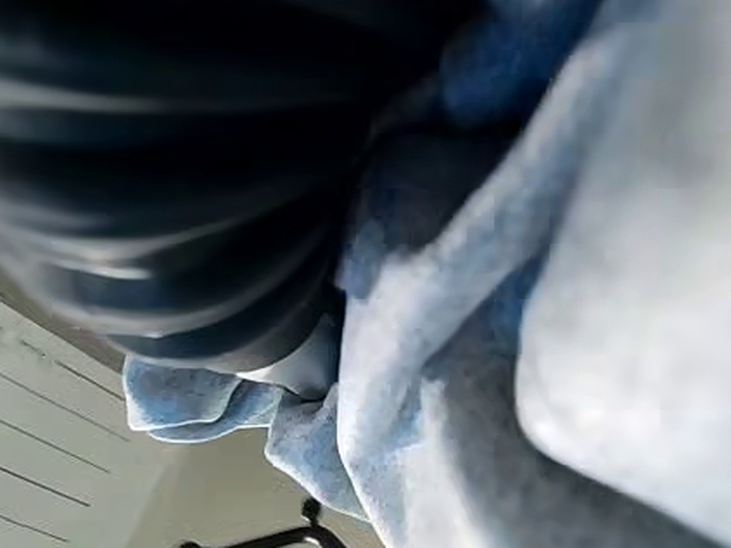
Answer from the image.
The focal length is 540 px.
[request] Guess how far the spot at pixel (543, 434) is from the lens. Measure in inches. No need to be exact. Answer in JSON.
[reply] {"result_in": 3}
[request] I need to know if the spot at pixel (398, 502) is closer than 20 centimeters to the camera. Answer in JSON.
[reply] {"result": true}
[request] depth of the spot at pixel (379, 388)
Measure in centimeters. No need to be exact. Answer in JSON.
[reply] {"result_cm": 8}
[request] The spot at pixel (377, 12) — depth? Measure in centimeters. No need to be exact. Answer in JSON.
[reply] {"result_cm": 6}
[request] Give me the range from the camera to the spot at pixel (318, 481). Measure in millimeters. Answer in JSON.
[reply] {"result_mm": 115}
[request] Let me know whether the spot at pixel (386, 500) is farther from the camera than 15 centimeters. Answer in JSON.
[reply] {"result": false}
